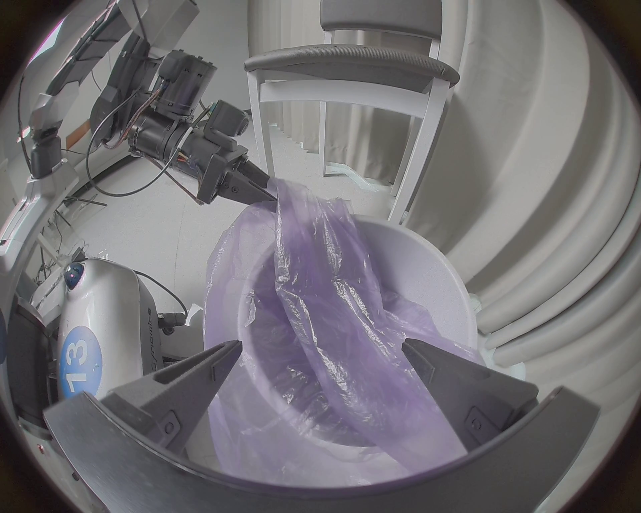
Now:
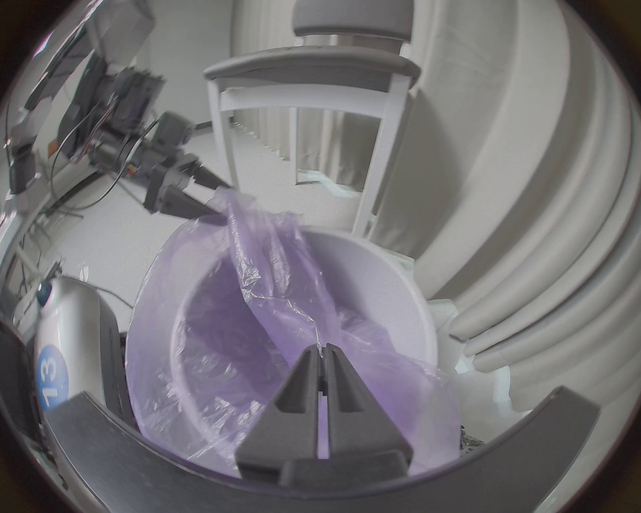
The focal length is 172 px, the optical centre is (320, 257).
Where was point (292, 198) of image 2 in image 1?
[320, 190]
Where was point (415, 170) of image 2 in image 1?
[447, 167]
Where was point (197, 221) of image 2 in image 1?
[259, 205]
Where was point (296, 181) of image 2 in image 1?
[324, 174]
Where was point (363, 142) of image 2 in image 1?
[391, 137]
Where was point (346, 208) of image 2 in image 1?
[374, 201]
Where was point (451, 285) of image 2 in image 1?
[477, 279]
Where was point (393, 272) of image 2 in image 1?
[437, 261]
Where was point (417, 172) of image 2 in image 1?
[449, 169]
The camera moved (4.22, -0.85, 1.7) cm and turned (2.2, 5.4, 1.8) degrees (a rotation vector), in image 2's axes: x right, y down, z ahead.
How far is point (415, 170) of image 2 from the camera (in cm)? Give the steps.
Match in image 1: (447, 167)
Lens distortion: too large to triangulate
Estimated depth ≈ 31.9 cm
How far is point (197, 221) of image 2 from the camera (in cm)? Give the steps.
Match in image 1: (259, 205)
Lens distortion: too large to triangulate
Estimated depth ≈ 14.9 cm
